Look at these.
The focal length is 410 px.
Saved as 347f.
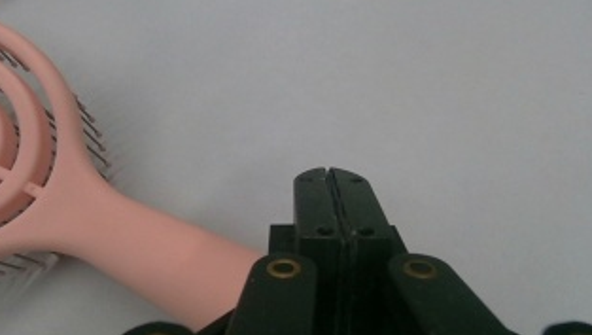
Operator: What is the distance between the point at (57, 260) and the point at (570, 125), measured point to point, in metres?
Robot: roughly 0.183 m
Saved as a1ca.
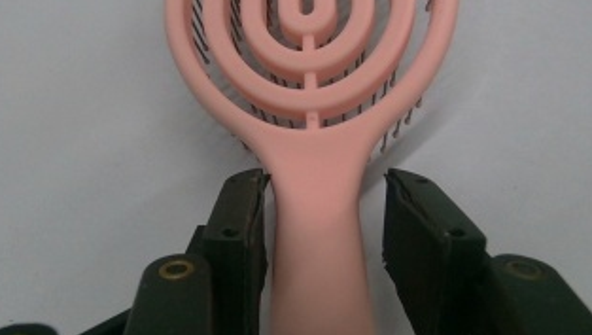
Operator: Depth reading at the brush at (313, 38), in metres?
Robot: roughly 0.088 m
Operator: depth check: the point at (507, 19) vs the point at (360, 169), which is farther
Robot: the point at (507, 19)
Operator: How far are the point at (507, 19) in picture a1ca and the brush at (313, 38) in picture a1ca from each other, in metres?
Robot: roughly 0.089 m
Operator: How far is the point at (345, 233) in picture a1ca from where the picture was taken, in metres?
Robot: roughly 0.081 m
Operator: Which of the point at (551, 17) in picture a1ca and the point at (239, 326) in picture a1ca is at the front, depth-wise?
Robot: the point at (239, 326) in picture a1ca
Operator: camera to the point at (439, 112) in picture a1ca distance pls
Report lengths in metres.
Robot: roughly 0.130 m
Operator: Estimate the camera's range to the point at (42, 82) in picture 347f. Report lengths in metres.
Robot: roughly 0.115 m
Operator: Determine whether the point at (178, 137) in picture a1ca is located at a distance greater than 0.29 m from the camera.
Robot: nope
